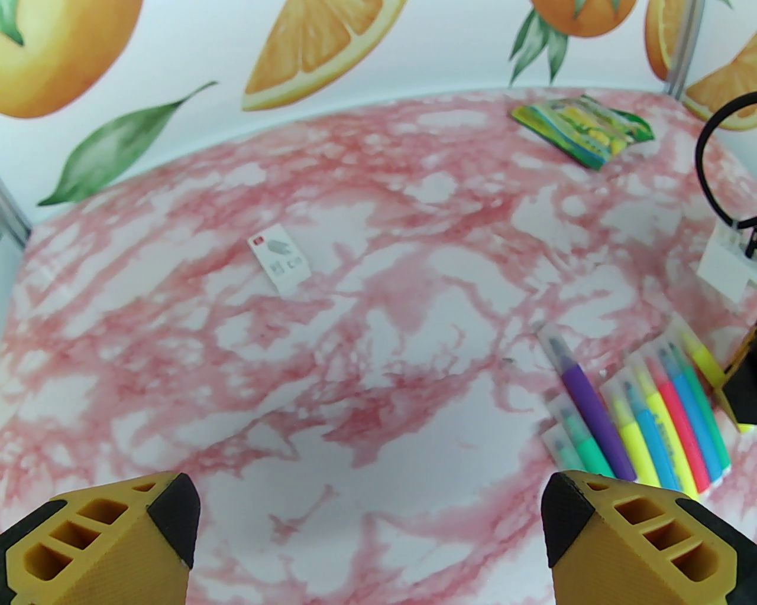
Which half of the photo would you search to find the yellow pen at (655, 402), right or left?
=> right
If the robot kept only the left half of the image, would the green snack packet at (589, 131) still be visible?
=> no
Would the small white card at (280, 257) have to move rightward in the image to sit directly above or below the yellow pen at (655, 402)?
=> yes
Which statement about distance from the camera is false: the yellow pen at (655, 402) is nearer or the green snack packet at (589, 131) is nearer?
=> the green snack packet is nearer
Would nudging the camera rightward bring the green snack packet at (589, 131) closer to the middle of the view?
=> yes
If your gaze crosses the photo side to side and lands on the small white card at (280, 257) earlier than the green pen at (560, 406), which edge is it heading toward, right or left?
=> right
